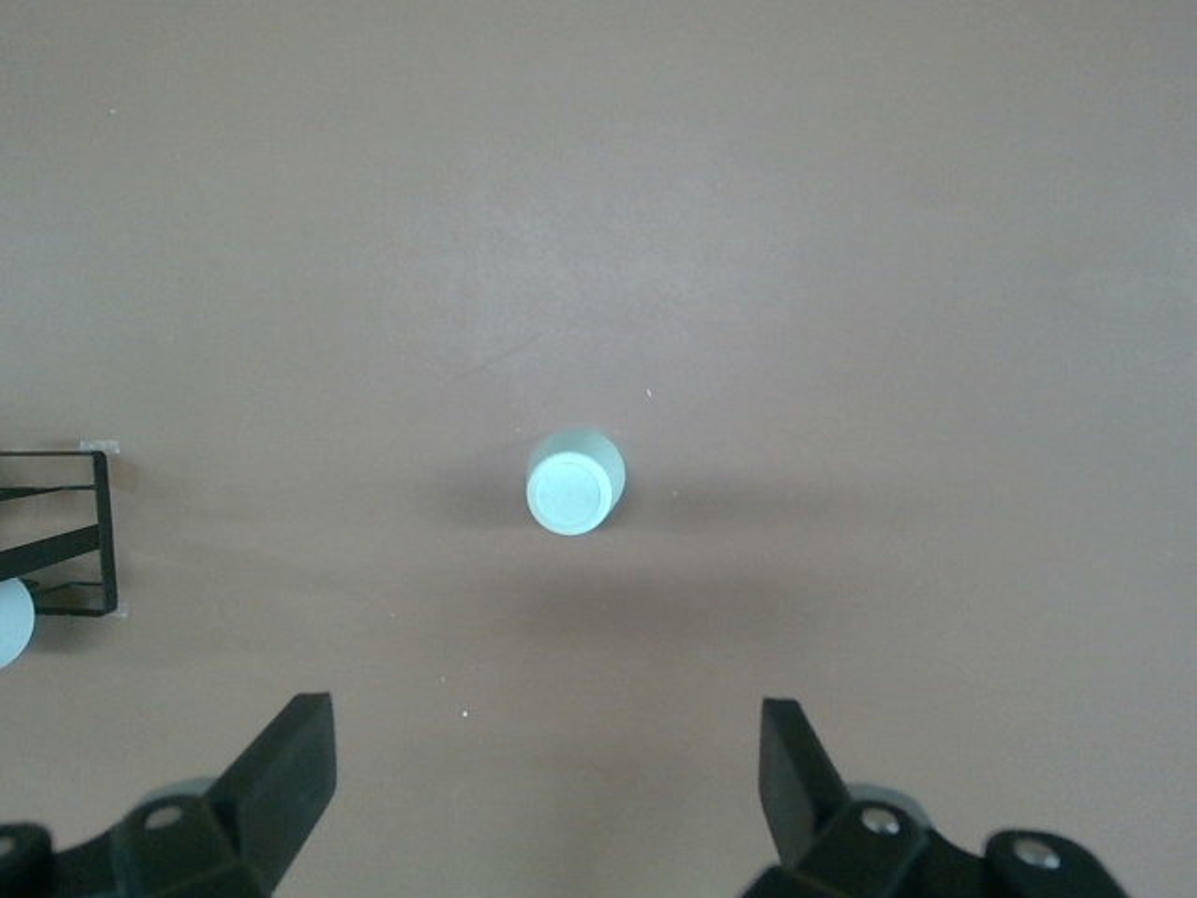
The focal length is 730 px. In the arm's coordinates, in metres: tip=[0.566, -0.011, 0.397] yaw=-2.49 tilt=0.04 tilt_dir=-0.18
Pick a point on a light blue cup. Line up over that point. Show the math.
Light blue cup: at (575, 468)
Going straight down, the gripper lands at: (594, 500)
Error right in the image: about -0.012 m
Error up in the image: about 0.022 m
Image right, in the arm's axes = (cos(yaw), sin(yaw)) = (cos(-2.49), sin(-2.49)) = (-0.795, -0.606)
Image up, in the arm's axes = (-sin(yaw), cos(yaw)) = (0.606, -0.795)
Move = error right * image right + error up * image up = -0.012 * (-0.795, -0.606) + 0.022 * (0.606, -0.795) = (0.023, -0.010) m
Goal = tip + move = (0.566, -0.011) + (0.023, -0.010) = (0.589, -0.021) m
Length of the move = sqrt(0.023^2 + (-0.010)^2) = 0.025 m
Lined up to begin with (within 0.02 m)? 0.025 >= 0.02, so no
